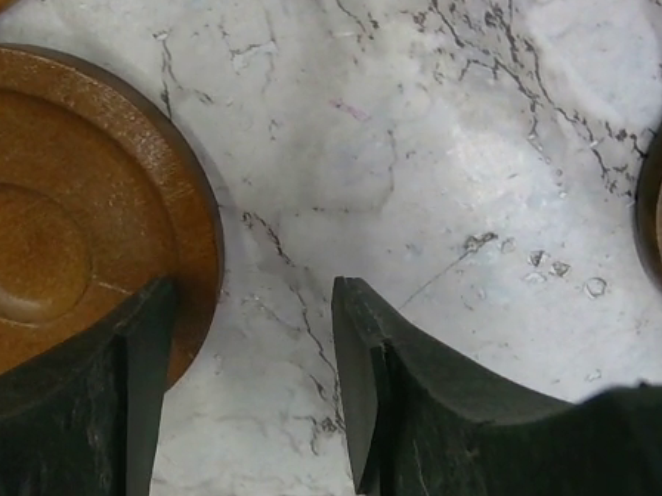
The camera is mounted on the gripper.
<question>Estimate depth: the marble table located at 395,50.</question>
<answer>14.0 cm</answer>
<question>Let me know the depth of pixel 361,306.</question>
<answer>11.9 cm</answer>
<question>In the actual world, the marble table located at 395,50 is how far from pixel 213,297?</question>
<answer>7.7 cm</answer>
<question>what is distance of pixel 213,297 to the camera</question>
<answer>15.1 cm</answer>
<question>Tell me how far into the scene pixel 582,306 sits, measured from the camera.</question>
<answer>16.8 cm</answer>
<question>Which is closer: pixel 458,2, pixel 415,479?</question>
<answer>pixel 415,479</answer>
